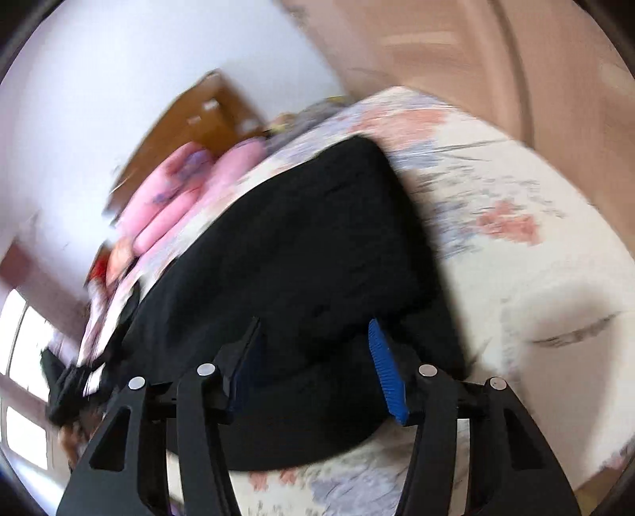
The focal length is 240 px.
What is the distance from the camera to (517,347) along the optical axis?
96 millimetres

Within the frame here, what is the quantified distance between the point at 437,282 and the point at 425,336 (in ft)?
0.13

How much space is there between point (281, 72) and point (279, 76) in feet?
0.11

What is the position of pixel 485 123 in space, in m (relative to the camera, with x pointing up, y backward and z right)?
(0.159, -0.197, 0.190)

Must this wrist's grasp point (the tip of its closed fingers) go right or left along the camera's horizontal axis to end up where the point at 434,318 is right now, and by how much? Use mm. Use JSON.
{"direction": "right", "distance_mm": 68}

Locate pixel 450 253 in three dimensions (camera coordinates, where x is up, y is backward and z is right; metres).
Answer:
(0.007, -0.154, 0.092)

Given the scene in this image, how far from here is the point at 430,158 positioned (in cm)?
21.5

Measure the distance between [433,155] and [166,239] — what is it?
1.34 metres

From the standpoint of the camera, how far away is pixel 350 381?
13.5 cm

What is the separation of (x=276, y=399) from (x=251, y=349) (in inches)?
3.14

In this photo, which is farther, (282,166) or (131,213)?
(131,213)

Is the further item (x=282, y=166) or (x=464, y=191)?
(x=282, y=166)

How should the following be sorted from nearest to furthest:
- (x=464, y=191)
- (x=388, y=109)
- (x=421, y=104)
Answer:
1. (x=464, y=191)
2. (x=421, y=104)
3. (x=388, y=109)

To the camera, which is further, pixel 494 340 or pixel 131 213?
pixel 131 213

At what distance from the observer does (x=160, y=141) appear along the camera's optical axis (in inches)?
54.88

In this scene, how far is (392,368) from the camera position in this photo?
8.1 cm

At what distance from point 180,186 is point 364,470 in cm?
141.6

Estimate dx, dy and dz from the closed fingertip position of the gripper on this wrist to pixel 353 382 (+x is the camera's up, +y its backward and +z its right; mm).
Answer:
(-34, -5, 20)

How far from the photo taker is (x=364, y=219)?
186 mm

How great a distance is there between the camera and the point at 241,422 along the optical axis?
149mm

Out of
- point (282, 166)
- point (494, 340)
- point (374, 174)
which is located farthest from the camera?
point (282, 166)

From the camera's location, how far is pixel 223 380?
7.3 cm

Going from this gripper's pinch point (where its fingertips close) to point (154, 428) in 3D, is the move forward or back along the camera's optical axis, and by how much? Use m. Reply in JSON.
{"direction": "back", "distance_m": 0.079}

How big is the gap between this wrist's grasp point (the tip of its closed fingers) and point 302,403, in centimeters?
5.5

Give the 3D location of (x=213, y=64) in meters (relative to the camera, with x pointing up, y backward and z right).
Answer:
(1.331, -1.128, -0.699)

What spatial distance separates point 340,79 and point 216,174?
89.2 cm

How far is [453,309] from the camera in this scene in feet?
0.44
